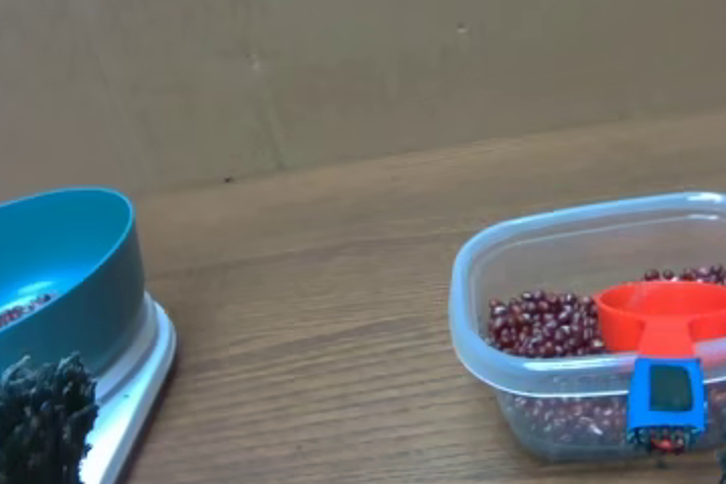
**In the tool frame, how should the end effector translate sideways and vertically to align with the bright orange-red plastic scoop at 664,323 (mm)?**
It's 97 mm to the right and 99 mm down.

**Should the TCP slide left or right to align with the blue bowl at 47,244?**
I'd say left.

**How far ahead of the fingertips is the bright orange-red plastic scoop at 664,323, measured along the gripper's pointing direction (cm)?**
Roughly 14.1 cm ahead of the tips.

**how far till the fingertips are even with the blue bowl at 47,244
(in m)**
Still 0.295 m.

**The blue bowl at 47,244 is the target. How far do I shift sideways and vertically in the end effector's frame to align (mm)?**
In the gripper's own frame, pointing the fingers straight at the blue bowl at 47,244 calls for a shift of 246 mm to the left and 160 mm down.

